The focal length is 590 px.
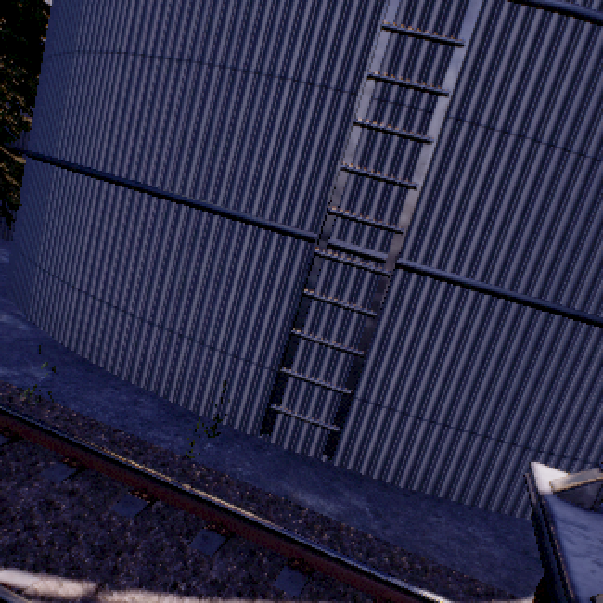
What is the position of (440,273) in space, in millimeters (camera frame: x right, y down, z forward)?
(1687, -292, 7498)

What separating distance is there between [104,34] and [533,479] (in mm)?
8796

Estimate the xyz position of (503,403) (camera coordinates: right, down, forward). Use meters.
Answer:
(2.59, 1.36, 7.70)

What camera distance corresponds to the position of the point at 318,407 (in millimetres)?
7826

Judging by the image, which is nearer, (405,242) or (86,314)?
(405,242)

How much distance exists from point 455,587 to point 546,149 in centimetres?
502

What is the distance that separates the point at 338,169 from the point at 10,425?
4573 mm

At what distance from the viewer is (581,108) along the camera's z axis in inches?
288

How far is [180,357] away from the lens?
27.5ft

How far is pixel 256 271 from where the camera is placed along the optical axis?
7.97m

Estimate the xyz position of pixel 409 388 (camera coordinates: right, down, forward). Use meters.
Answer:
(1.38, 1.17, 7.68)

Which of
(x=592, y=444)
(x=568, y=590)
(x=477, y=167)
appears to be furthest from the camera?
(x=592, y=444)

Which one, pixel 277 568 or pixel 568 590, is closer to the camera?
pixel 568 590

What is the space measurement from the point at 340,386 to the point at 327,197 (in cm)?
238

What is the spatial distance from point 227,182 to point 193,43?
1.91m

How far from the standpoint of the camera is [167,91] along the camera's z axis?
28.2ft

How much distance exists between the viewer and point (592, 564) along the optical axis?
301 centimetres

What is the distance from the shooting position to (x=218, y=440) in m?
7.50

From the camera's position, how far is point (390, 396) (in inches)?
303

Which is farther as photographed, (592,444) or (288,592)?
(592,444)

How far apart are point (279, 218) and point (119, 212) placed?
2.70 metres

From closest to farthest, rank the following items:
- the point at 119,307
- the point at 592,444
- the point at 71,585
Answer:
the point at 71,585 → the point at 592,444 → the point at 119,307

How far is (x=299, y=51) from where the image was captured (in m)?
7.75
